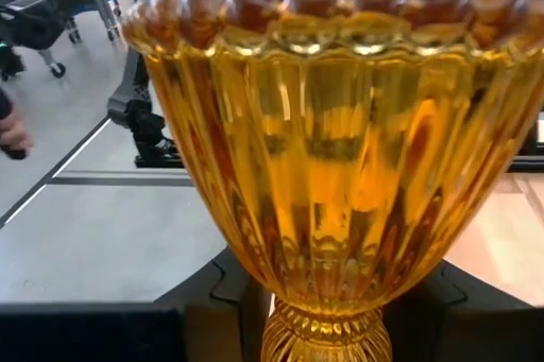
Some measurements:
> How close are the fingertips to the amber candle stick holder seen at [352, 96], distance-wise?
It measures 66 mm.
